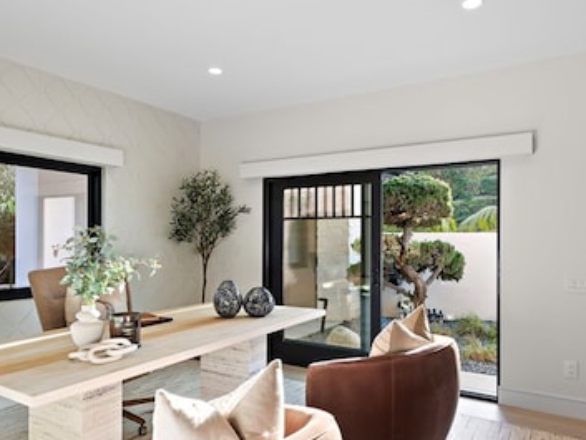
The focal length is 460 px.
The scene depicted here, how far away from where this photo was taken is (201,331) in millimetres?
2604

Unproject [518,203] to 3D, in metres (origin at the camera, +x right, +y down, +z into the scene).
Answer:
(1.65, -0.12, 3.28)

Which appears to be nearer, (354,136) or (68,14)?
(68,14)

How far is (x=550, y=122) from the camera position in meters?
3.18

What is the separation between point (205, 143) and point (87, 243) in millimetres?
2916

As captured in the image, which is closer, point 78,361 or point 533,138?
point 78,361

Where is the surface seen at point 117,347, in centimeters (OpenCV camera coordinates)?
(-81, 60, 214)

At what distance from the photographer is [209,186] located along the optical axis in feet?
15.4

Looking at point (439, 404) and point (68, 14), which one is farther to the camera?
point (68, 14)

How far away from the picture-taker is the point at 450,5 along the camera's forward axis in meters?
2.53

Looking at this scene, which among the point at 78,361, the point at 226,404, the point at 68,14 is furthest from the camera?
the point at 68,14

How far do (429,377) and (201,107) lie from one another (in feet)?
11.2

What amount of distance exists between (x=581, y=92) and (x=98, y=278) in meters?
3.23

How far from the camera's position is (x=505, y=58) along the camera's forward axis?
3224mm

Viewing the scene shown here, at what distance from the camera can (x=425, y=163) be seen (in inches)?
141

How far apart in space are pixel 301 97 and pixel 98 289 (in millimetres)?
2672

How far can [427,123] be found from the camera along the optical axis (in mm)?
3692

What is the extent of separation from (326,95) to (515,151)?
1.71m

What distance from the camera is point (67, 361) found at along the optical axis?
202 centimetres

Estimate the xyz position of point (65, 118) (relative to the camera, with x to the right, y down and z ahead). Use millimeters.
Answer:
(-1815, -805, 3792)

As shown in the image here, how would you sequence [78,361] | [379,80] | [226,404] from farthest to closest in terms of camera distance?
[379,80]
[78,361]
[226,404]

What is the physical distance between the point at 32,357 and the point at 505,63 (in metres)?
3.46

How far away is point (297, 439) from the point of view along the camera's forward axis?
1239 mm
